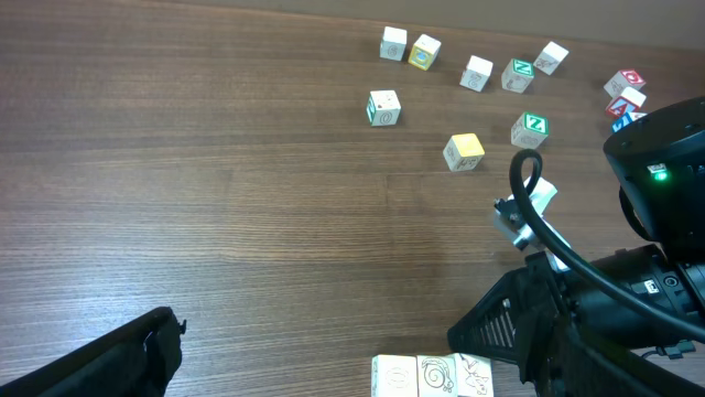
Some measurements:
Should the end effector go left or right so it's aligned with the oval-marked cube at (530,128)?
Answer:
right
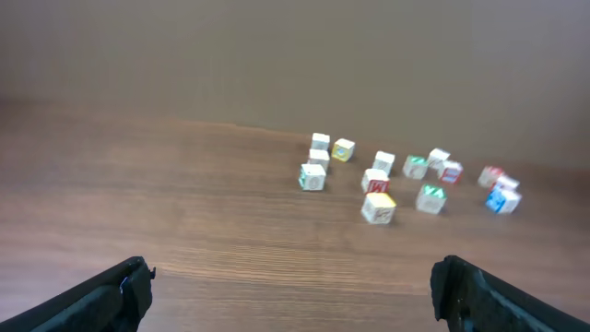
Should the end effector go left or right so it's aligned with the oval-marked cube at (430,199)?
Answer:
right
